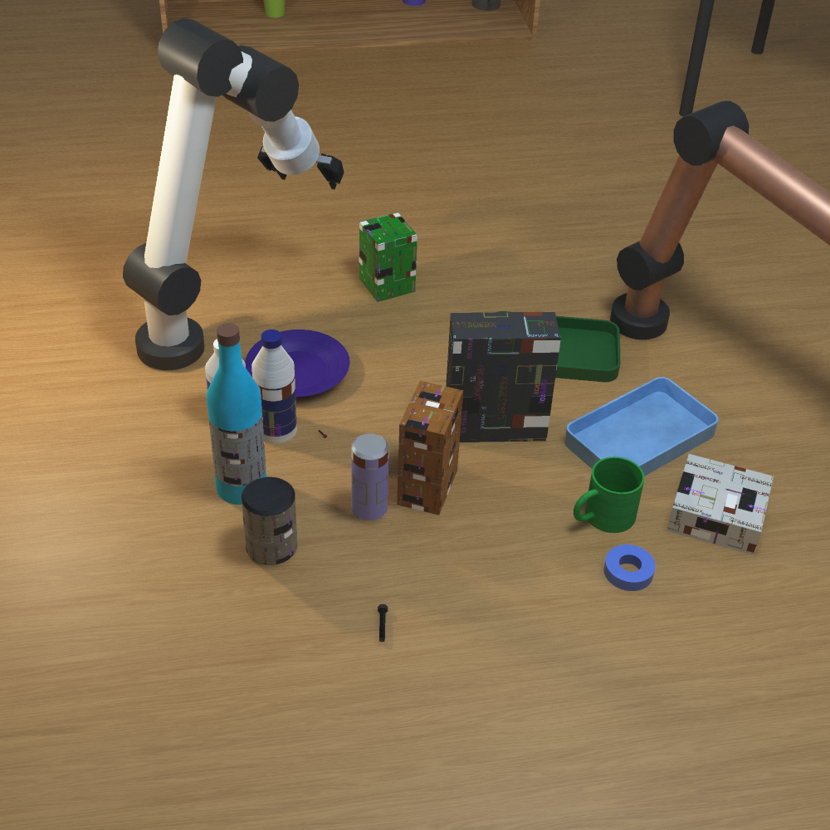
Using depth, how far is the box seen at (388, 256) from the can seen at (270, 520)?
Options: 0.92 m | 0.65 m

0.65 m

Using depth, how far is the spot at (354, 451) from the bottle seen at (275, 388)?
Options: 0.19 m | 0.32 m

0.19 m

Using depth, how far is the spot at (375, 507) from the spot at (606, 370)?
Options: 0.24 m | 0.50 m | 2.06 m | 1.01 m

0.50 m

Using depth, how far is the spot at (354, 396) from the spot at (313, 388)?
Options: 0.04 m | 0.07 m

0.07 m

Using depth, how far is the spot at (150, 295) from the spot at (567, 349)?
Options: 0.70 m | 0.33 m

0.70 m

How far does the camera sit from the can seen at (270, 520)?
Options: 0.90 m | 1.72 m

1.72 m

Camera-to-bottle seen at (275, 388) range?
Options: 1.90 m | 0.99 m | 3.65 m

1.90 m

